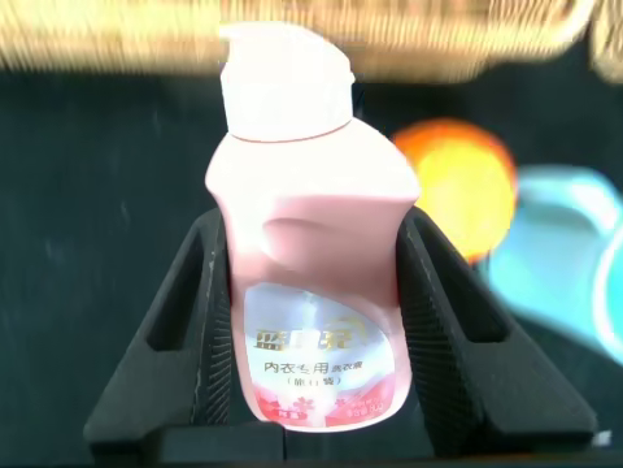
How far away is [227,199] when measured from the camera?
0.307 feet

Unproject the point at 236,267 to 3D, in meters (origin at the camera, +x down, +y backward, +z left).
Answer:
(0.008, -0.103, 0.019)

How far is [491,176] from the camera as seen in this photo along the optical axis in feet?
0.68

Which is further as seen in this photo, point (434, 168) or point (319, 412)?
point (434, 168)

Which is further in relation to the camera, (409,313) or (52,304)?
(52,304)

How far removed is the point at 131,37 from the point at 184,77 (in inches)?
1.93

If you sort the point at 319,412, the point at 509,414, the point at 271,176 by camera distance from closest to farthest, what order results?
the point at 509,414, the point at 271,176, the point at 319,412

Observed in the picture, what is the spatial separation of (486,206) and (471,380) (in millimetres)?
152

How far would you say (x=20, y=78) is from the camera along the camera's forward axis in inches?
7.71

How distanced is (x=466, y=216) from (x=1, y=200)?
23.2 centimetres

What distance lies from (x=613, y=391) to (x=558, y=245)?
8.06 inches

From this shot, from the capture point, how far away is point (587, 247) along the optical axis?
0.21 meters

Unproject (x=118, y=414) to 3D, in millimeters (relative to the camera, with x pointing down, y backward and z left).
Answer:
(29, -64, 31)

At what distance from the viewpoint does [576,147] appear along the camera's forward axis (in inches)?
12.01

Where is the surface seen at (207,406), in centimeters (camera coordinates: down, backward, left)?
(3.1, -7.3, 1.9)

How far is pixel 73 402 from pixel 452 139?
0.811ft

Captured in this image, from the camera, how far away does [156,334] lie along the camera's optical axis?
80 mm

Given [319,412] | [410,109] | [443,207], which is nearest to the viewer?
[319,412]

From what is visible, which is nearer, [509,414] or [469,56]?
[509,414]

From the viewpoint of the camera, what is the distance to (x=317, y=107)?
3.57 inches

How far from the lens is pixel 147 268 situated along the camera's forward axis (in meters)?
0.23

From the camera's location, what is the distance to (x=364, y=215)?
0.320 ft

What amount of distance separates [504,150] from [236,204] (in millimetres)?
246
